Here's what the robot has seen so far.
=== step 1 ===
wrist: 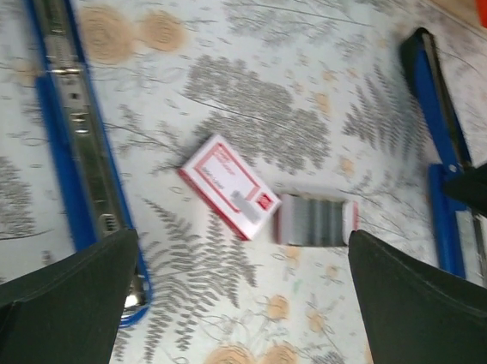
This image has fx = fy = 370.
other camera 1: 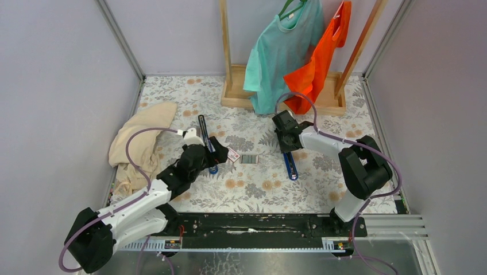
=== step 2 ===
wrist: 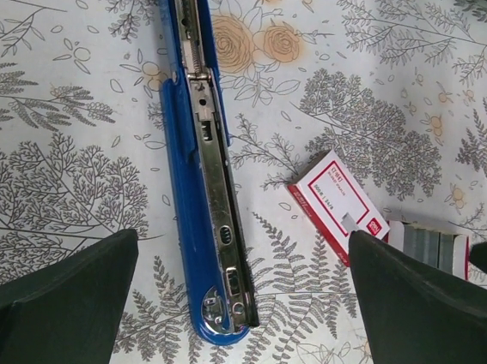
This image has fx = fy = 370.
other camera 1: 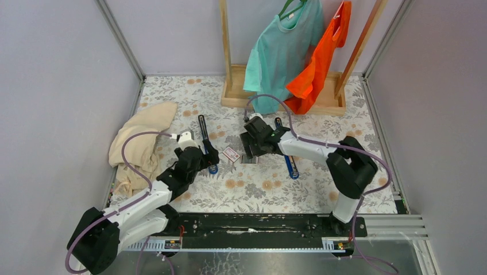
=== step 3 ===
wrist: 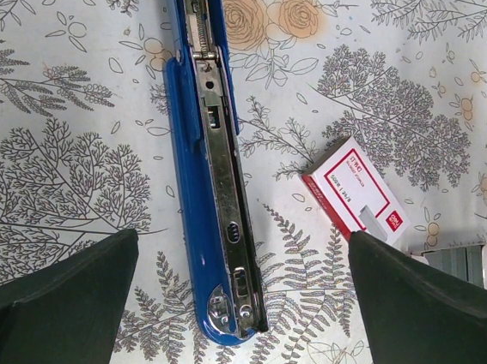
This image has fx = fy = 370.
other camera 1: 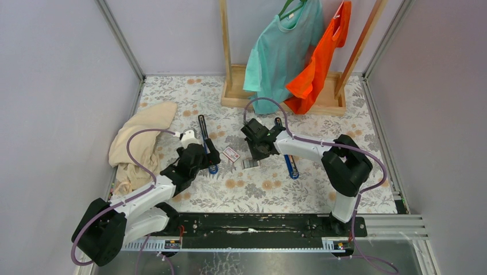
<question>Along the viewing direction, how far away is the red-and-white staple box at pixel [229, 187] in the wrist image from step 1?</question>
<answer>The camera is 25.1 cm from the red-and-white staple box at pixel [229, 187] in the wrist image from step 1.</answer>
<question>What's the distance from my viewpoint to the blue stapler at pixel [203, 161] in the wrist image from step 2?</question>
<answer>About 18.9 cm from the camera.</answer>
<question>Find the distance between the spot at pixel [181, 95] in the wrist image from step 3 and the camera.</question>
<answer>19.0 cm from the camera.</answer>
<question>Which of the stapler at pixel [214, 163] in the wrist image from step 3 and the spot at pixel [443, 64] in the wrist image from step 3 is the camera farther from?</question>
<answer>The spot at pixel [443, 64] in the wrist image from step 3 is more distant.</answer>
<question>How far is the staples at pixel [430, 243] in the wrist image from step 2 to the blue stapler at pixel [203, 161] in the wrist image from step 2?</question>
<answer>Roughly 18.0 cm.</answer>
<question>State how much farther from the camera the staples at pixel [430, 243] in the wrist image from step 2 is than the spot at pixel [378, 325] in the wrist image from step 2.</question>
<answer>Something like 14.7 cm.</answer>
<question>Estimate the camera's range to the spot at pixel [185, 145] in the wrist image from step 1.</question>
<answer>That's 25.3 cm.</answer>
